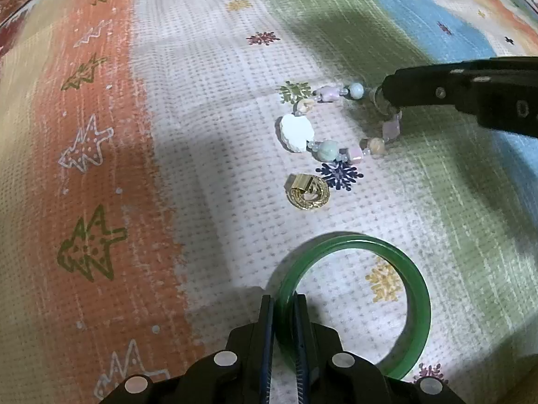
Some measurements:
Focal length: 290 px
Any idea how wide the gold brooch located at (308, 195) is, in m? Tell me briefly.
Around 0.022 m, I'd say.
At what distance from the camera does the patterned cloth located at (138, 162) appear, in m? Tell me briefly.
About 0.135 m from the camera.
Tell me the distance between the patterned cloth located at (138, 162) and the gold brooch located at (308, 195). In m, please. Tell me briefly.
About 0.092 m, straight-line.
